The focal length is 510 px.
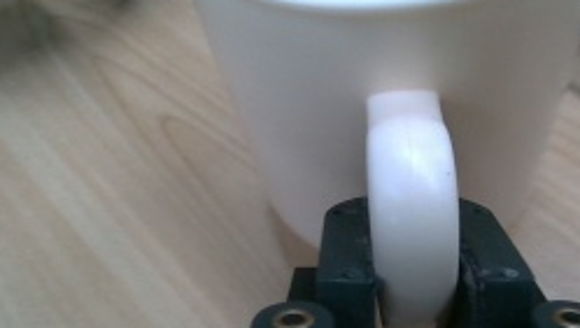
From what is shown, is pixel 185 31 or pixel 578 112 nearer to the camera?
pixel 578 112

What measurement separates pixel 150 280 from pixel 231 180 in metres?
0.040

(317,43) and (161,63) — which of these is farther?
(161,63)

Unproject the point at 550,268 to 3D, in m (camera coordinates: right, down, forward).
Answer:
(0.072, 0.029, 0.130)

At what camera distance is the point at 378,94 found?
0.260 ft

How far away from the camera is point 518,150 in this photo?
0.306ft

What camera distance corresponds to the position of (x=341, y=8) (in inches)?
2.75

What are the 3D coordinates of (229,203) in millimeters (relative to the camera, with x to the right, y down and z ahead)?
(-19, 13, 166)

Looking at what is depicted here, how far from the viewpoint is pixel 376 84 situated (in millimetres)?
78

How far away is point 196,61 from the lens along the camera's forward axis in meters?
0.209

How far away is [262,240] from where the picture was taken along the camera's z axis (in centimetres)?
15.5

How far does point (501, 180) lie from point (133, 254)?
11.4cm

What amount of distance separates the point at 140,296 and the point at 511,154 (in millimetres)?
113

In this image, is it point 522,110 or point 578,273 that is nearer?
point 522,110

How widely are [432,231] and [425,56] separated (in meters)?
0.025

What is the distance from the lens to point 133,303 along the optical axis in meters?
0.153

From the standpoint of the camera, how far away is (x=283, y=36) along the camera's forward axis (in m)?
0.077
